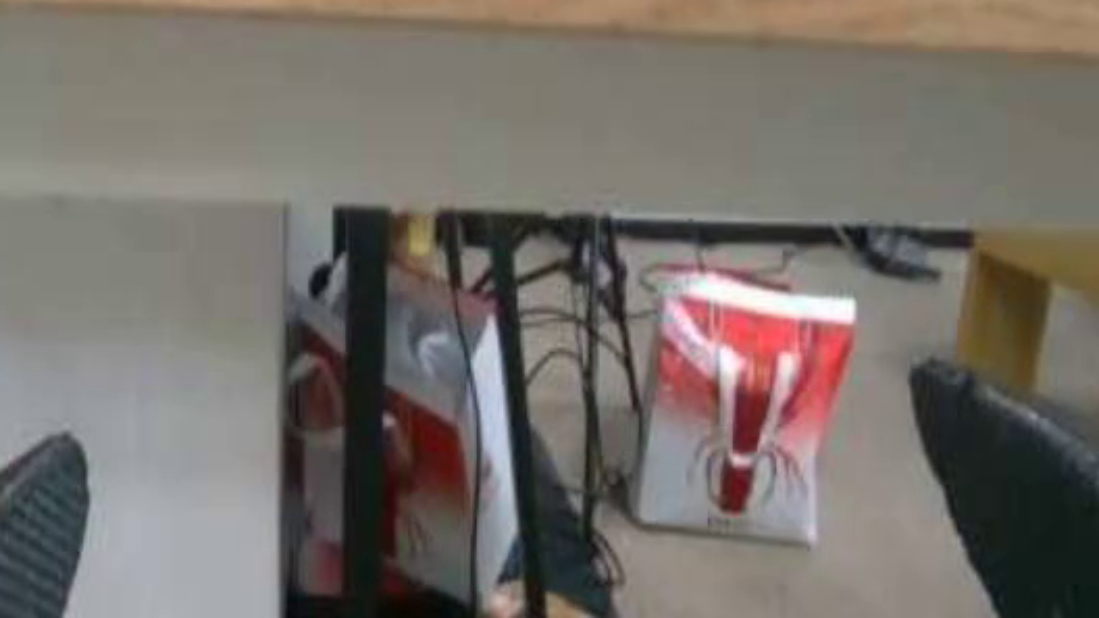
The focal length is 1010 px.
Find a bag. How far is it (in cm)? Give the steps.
Pixel: (752, 358)
Edges: (648, 393), (830, 417)
Size in pixels = sqrt((830 - 648)^2 + (417 - 393)^2) = 184 px
Real size ≈ 27.7 cm
Depth = focal length * real size / size in pixels = 1010 * 27.7 / 184 = 152.0 cm
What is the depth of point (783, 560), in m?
1.598
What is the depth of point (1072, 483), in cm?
9.1
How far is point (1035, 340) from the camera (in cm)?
213.5
